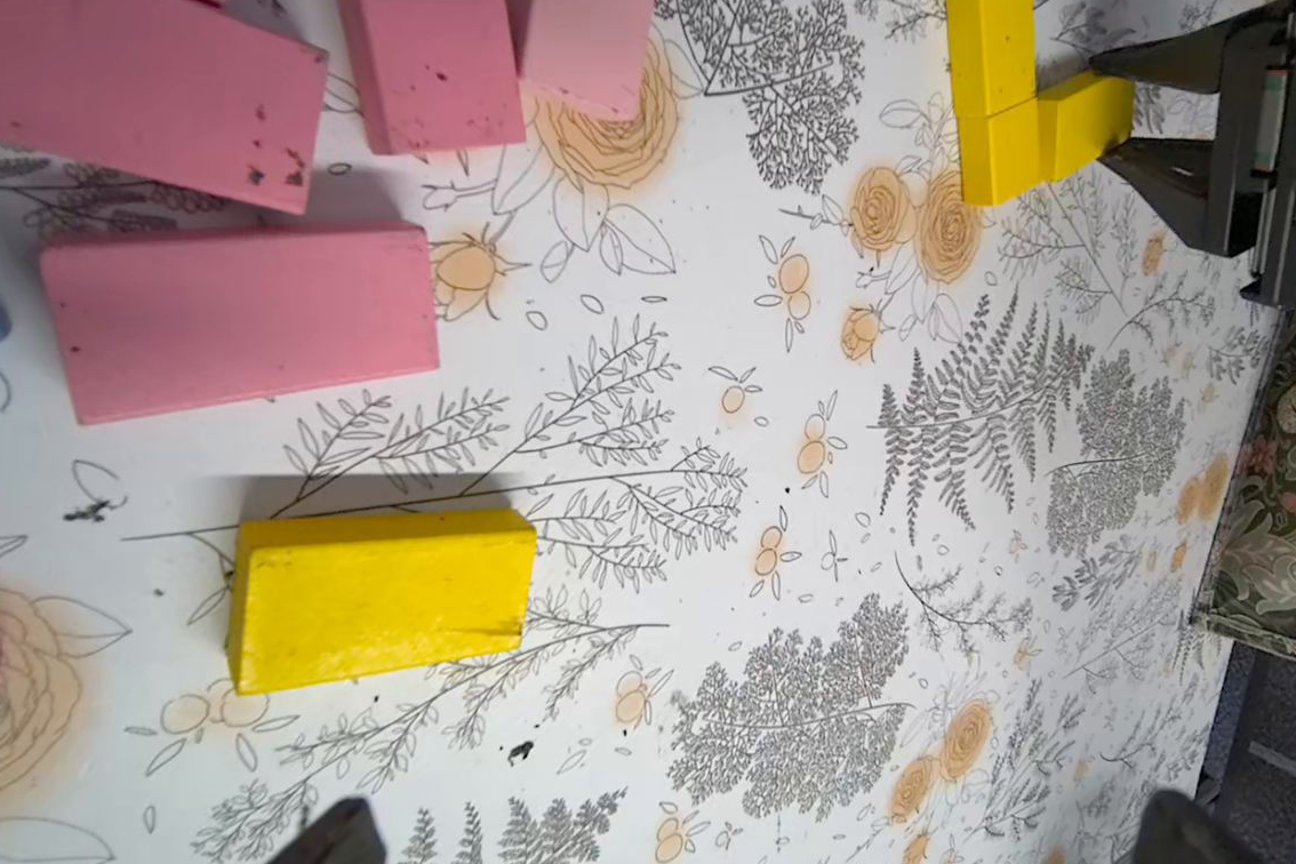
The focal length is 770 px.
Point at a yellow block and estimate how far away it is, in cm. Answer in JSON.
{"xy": [360, 593], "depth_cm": 16.5}
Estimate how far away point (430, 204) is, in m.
0.171
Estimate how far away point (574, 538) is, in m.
0.213
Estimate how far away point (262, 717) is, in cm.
17.1
